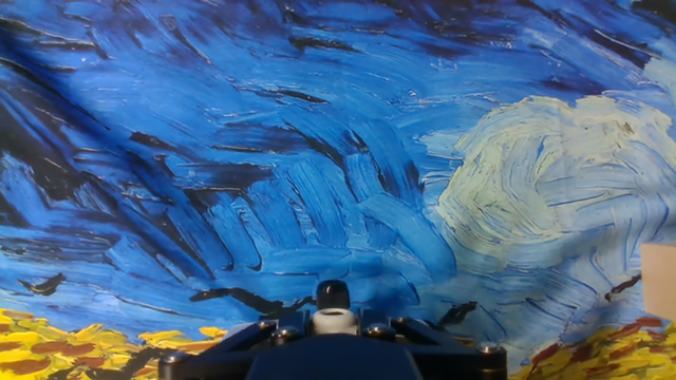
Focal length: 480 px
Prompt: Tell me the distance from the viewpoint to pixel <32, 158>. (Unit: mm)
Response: The camera is 405 mm from pixel <32, 158>.

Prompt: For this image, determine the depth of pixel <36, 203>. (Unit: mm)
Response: Looks like 405 mm.

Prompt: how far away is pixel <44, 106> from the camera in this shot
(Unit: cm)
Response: Roughly 39.0 cm from the viewpoint.

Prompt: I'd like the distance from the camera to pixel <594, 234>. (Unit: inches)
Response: Pixel <594, 234> sits about 16.5 in away.

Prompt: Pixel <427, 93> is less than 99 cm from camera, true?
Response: yes

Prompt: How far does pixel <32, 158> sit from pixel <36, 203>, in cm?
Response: Just about 3.8 cm.

